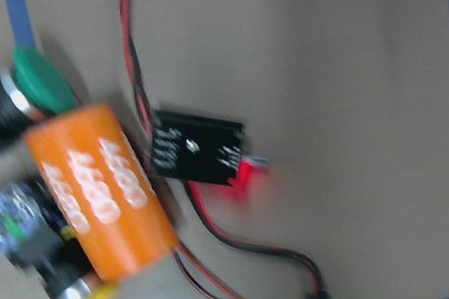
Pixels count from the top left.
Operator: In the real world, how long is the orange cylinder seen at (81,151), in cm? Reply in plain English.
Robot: Measured along its longest side, the orange cylinder seen at (81,151) is about 8.4 centimetres.
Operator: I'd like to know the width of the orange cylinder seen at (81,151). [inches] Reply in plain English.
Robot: The estimated width of the orange cylinder seen at (81,151) is 1.7 inches.
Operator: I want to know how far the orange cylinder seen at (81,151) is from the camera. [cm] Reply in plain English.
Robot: The range from the camera to the orange cylinder seen at (81,151) is 25.3 centimetres.
